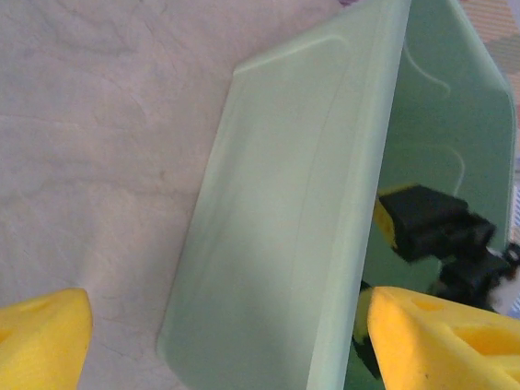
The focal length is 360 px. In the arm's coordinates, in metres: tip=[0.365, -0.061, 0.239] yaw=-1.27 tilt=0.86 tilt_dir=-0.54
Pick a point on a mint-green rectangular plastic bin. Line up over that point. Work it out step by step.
Mint-green rectangular plastic bin: at (390, 95)
Where the gripper would land: (31, 237)
Gap right in the picture ≈ 0.136 m
Gap up in the picture ≈ 0.084 m
Picture right, in the arm's axes = (cos(yaw), sin(yaw)) = (cos(-1.27), sin(-1.27)) = (0.296, -0.955)
Picture up, in the arm's axes = (-sin(yaw), cos(yaw)) = (0.955, 0.296)
Move = gap right · picture right + gap up · picture up = 0.136 · (0.296, -0.955) + 0.084 · (0.955, 0.296) = (0.120, -0.105) m
Target = tip + move = (0.365, -0.061) + (0.120, -0.105) = (0.485, -0.166) m
Length of the move = √(0.120² + (-0.105)²) = 0.159 m
Lined up before the move (within 0.02 m)? 0.159 ≥ 0.02, so no
